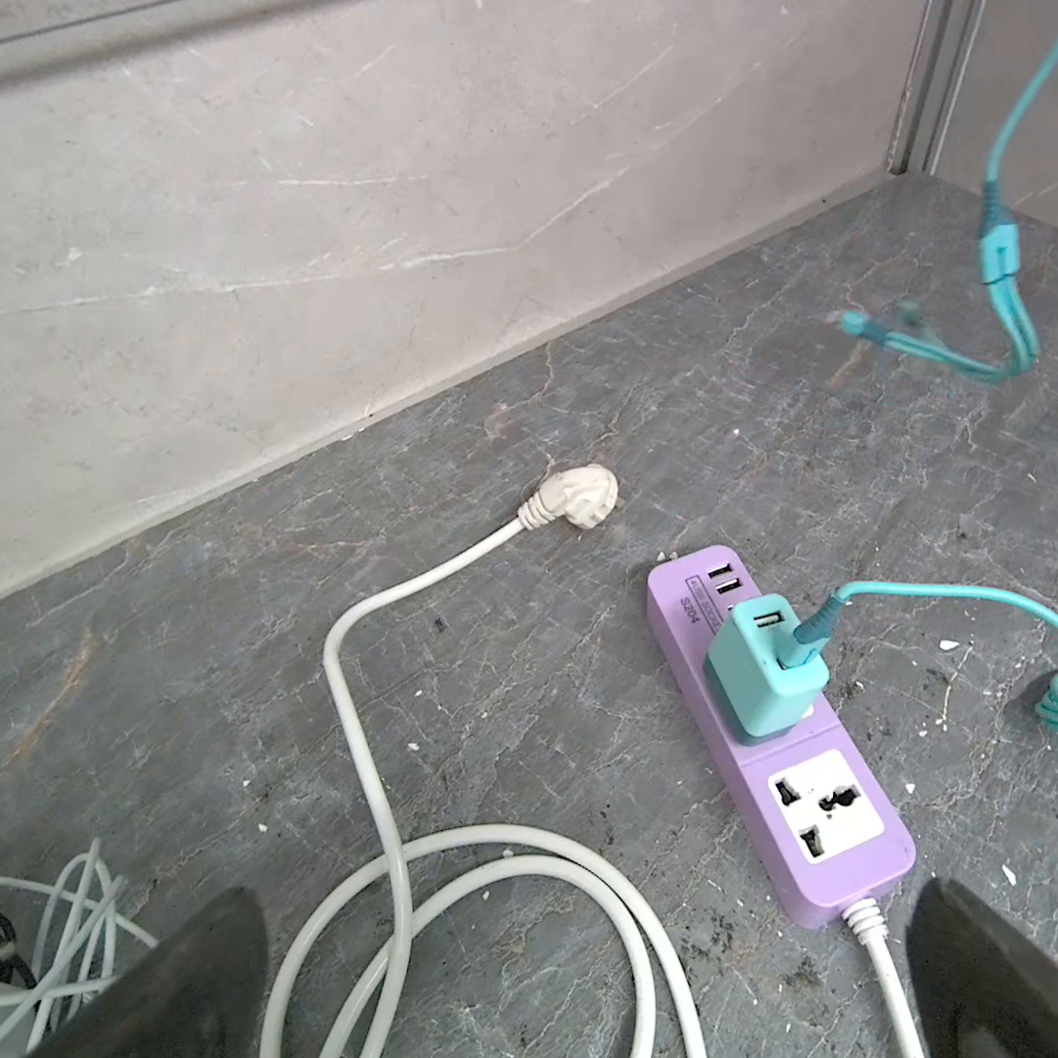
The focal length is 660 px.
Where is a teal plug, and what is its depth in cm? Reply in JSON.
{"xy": [769, 695], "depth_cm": 24.4}
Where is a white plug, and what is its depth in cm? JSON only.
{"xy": [574, 495], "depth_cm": 36.1}
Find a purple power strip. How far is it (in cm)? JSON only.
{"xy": [815, 887], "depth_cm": 24.4}
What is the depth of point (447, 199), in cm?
43.6
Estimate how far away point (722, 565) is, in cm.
33.5
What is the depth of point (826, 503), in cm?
39.3
